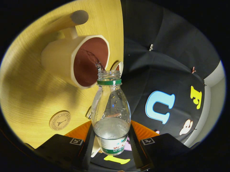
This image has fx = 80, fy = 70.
- Using depth, how far is pixel (124,125) from the bottle located at (110,112)? Give it in cm. Roughly is fine. Don't use digits.
- Three centimetres.
- Which one is deeper in the image, pixel (54,96) or the bottle located at (110,112)?
- Pixel (54,96).
- how about pixel (107,127), is it farther than 4 centimetres from the camera
- Yes.
- If I drew a straight line from pixel (107,127) to pixel (140,64), how long would it be? Give it in cm. Roughly is fine. Don't use digits.
- Ninety-three centimetres.
- How far from pixel (152,42) is pixel (54,96)? Give it in cm. Roughly is fine. Don't use digits.
- One hundred ten centimetres.
- Work out how far pixel (140,64) is from the camera's viewpoint. Give it in cm. Roughly is fine. Don't use digits.
- Eighty-nine centimetres.
- Give the depth of pixel (133,54) relative to the camera. Give it in cm. Roughly is fine. Don't use digits.
- Ninety-four centimetres.
